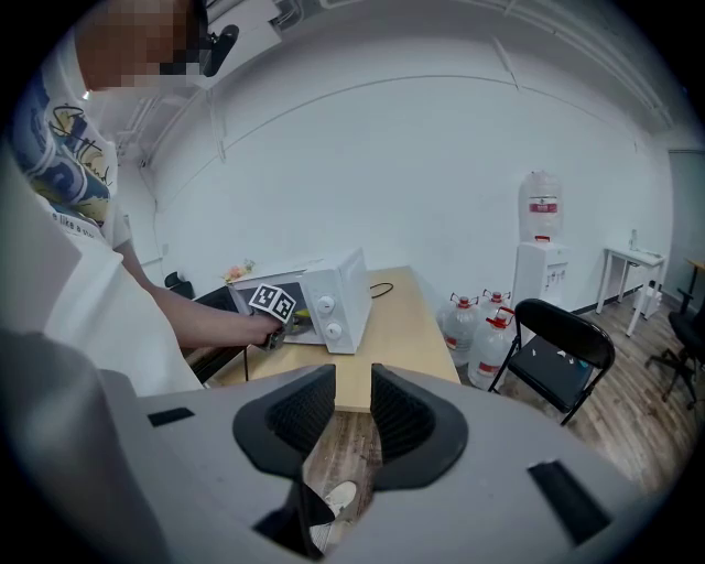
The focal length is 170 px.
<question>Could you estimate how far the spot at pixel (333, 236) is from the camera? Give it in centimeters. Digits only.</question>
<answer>114.3</answer>
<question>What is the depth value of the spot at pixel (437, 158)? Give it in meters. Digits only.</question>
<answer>0.859</answer>
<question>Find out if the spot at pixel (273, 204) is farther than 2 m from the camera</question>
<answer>No.</answer>
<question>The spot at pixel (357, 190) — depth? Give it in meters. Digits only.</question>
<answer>1.017</answer>
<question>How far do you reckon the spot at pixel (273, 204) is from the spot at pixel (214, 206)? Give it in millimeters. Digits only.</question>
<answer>718</answer>
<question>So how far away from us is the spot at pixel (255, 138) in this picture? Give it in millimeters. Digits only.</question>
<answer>981</answer>
